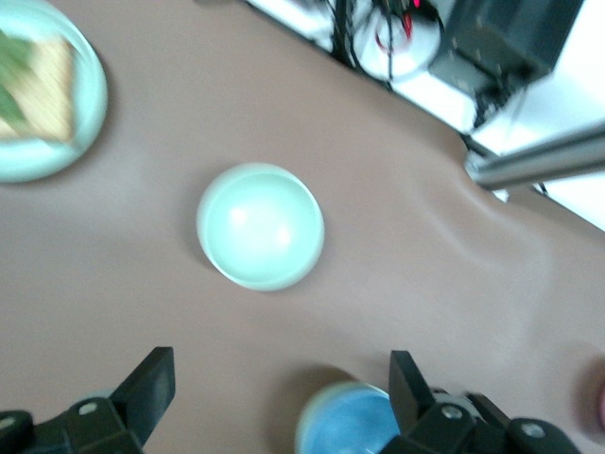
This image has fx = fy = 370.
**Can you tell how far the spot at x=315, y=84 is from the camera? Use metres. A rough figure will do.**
The camera is 0.48 metres from the spot at x=315, y=84.

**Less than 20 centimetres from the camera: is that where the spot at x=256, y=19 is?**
No.

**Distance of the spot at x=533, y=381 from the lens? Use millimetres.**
535 millimetres.

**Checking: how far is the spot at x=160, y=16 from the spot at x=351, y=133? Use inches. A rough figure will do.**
Best guess: 11 inches.

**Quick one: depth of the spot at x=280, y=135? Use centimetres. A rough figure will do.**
47 centimetres from the camera.

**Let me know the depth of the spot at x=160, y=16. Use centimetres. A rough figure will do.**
44 centimetres, roughly.

